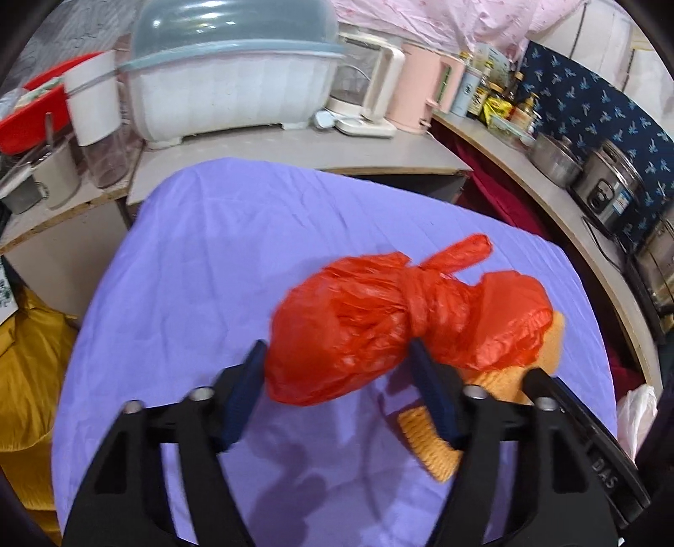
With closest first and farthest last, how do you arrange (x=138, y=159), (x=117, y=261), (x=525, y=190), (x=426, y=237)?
(x=117, y=261) → (x=426, y=237) → (x=138, y=159) → (x=525, y=190)

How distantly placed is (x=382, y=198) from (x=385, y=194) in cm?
1.1

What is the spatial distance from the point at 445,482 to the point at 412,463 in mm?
33

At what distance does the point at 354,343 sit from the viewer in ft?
0.331

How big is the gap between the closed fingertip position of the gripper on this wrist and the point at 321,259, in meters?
0.103

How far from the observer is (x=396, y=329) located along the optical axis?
11.3 centimetres

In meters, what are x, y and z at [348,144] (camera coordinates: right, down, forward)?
(0.020, -0.243, 0.449)

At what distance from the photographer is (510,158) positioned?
0.538 meters

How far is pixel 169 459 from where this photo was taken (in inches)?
3.99

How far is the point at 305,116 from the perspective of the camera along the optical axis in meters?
0.427

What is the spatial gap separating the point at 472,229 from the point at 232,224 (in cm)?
28.8

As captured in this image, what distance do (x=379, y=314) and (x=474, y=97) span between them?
3.129 feet

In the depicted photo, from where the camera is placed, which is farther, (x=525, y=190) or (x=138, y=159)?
(x=525, y=190)

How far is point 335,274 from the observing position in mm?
128

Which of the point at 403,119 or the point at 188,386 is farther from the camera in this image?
the point at 403,119

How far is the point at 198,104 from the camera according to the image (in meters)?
0.305

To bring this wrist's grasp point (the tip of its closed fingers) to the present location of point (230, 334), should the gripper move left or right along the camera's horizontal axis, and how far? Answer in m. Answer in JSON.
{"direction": "left", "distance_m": 0.073}

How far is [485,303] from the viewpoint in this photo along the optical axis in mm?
102

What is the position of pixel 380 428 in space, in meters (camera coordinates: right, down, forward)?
(0.028, 0.102, 0.147)

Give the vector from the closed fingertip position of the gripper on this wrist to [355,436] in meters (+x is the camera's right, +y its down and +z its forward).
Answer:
(0.011, 0.069, 0.011)

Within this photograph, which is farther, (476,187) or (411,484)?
(476,187)

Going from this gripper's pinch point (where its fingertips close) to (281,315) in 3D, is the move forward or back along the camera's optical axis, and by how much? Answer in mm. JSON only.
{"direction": "back", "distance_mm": 25}

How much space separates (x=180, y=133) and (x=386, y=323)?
452mm

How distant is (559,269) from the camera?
1.060ft

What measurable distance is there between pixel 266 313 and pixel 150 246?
12.9cm

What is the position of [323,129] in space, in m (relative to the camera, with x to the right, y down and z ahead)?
(-0.030, -0.290, 0.468)

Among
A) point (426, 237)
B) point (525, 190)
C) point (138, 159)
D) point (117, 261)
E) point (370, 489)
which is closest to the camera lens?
point (370, 489)
